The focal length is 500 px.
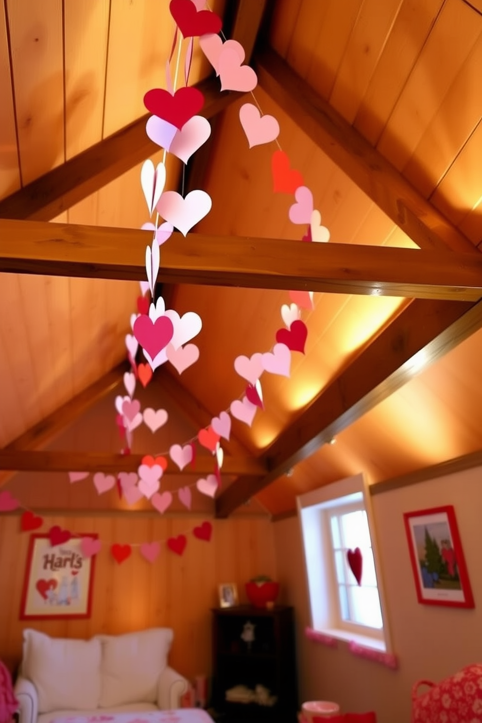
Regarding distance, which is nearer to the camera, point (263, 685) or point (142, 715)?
point (142, 715)

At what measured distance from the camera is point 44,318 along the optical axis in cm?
287

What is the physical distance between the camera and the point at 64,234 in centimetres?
131

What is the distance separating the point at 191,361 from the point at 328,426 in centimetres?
109

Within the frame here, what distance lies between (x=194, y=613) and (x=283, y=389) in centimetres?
247

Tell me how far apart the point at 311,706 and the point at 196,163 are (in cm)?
319

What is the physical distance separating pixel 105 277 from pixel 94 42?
0.84 meters

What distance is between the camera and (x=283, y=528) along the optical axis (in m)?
4.66

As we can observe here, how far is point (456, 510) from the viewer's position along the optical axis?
97.3 inches

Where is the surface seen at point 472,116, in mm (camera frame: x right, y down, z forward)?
(653, -690, 1424)

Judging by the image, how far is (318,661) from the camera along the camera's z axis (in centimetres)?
381

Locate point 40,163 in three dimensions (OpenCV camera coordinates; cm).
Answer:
(-73, -72, 184)

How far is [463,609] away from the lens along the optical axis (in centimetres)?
239

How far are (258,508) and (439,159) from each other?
155 inches

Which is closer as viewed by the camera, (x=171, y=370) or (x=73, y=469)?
(x=73, y=469)

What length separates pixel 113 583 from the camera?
434cm

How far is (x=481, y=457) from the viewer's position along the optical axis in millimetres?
2295

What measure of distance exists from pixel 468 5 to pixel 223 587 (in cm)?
442

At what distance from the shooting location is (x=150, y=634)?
13.3 ft

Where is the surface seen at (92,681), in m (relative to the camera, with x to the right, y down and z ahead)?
(-1.10, 2.37, 3.74)

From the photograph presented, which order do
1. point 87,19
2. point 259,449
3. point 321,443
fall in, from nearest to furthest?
point 87,19 → point 321,443 → point 259,449

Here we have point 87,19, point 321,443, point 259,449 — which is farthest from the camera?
point 259,449

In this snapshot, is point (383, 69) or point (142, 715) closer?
point (383, 69)
